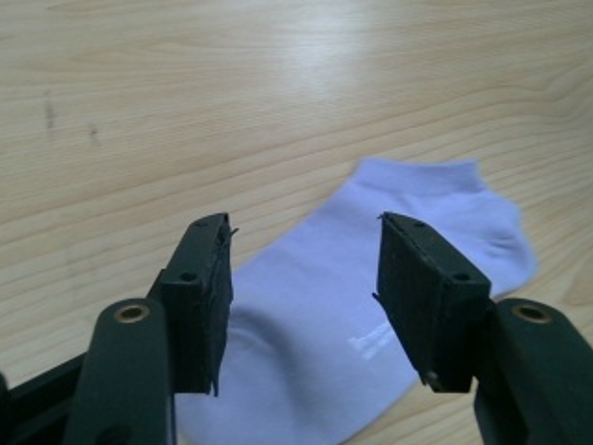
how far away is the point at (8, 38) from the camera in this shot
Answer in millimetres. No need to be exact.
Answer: About 222 mm.
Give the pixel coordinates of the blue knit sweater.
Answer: Blue knit sweater not visible.
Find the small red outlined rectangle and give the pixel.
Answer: Not found.
